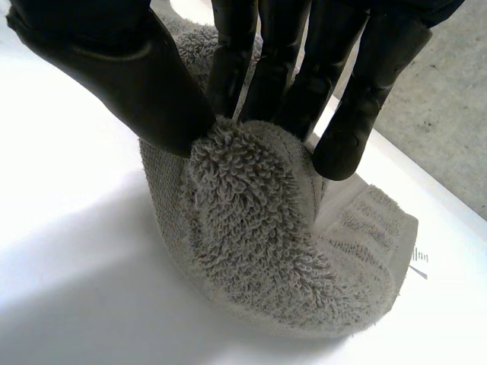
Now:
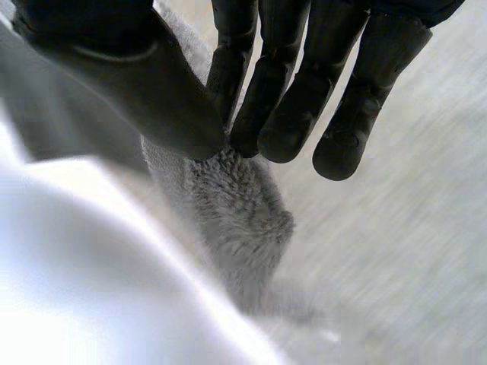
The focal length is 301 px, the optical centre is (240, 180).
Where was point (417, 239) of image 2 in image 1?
out of view
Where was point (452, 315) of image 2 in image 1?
out of view
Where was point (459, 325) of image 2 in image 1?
out of view
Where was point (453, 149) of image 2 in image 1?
out of view
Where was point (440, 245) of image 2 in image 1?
out of view
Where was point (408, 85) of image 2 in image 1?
out of view
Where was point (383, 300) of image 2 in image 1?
out of view
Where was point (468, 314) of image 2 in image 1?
out of view
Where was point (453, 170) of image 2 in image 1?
out of view
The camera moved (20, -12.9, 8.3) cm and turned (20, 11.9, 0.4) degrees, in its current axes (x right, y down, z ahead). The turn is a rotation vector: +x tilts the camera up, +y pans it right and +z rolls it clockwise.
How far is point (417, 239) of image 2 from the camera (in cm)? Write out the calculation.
In image 1: out of view, so can't triangulate
Depth by eye ≈ 51.8 cm
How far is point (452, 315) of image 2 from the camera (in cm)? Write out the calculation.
In image 1: out of view, so can't triangulate
Depth by eye ≈ 48.2 cm
